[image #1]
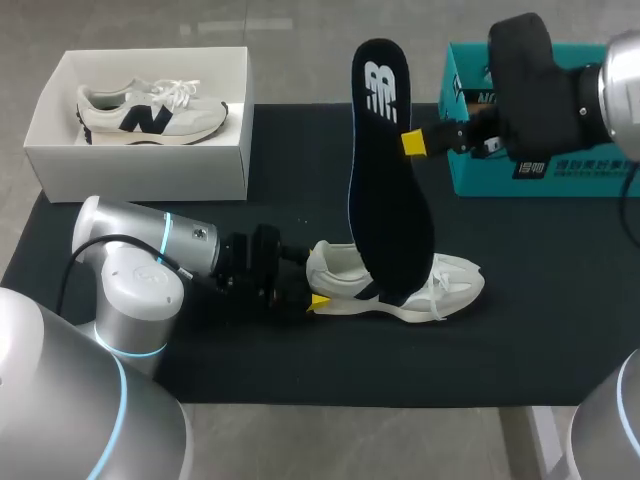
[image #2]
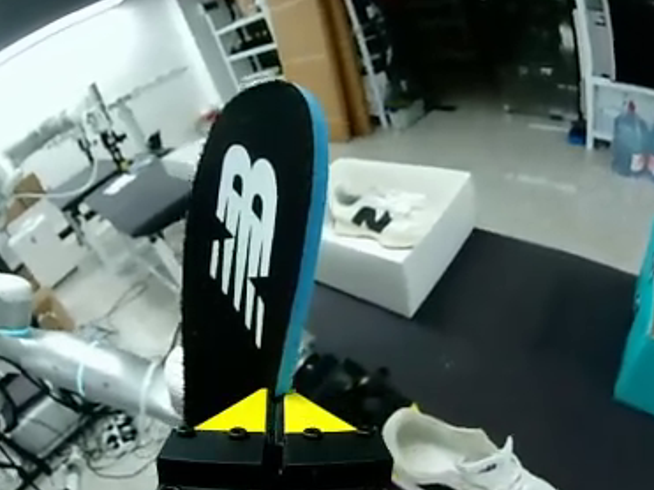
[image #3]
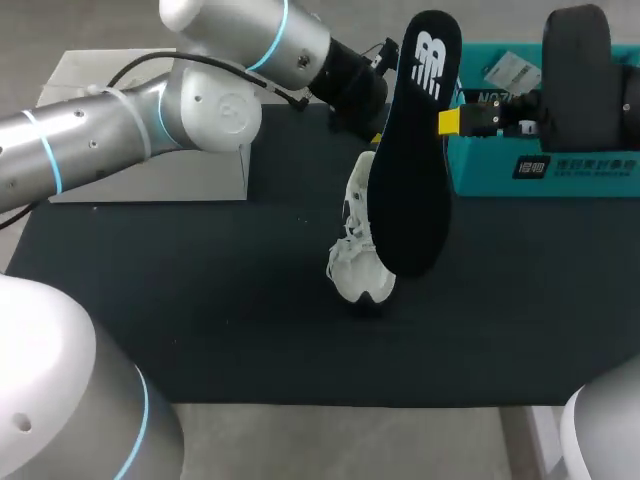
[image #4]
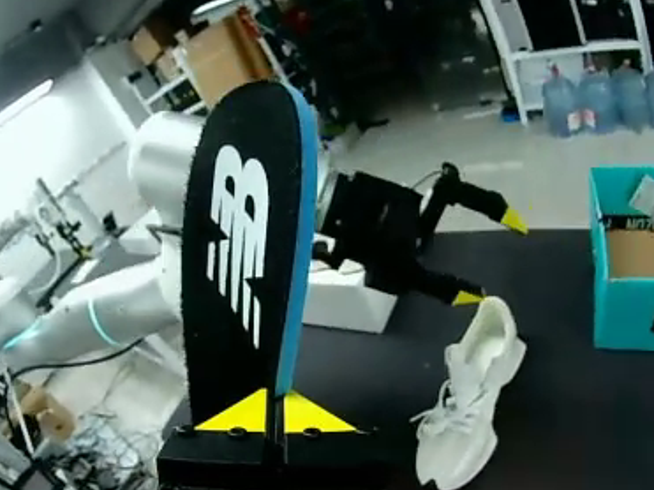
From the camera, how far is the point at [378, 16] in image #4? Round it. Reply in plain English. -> 3.5 meters.
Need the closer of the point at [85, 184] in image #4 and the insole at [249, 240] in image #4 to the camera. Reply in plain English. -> Closer: the insole at [249, 240] in image #4
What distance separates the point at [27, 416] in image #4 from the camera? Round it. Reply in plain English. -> Approximately 1.6 meters.
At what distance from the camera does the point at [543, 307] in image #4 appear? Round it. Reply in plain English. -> 0.6 meters, roughly.
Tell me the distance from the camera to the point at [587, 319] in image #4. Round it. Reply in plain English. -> Depth: 0.5 meters.
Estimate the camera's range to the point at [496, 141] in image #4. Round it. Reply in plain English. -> Close to 2.6 meters.
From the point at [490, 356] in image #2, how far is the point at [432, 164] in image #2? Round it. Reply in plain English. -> approx 2.4 meters
